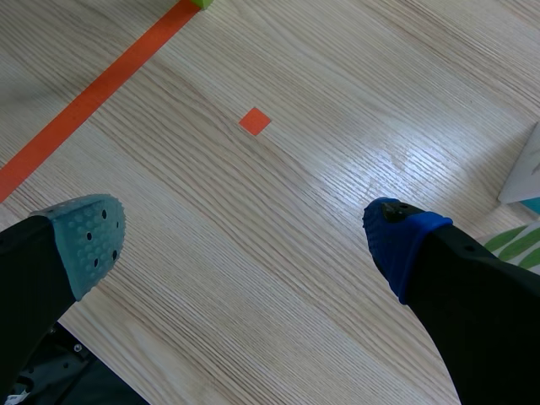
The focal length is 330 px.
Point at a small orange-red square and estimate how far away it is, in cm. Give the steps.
Pixel: (256, 121)
Edge pixels: (247, 129), (263, 113)
Span in the image = sqrt((263 - 247)**2 + (129 - 113)**2) = 23 px
True span ~ 1.9 cm
Distance from the camera = focal length * true span / span in the image = 330 * 1.9 / 23 = 27.3 cm
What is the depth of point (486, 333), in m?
0.070
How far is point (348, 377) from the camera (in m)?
0.236
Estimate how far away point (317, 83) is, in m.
0.282
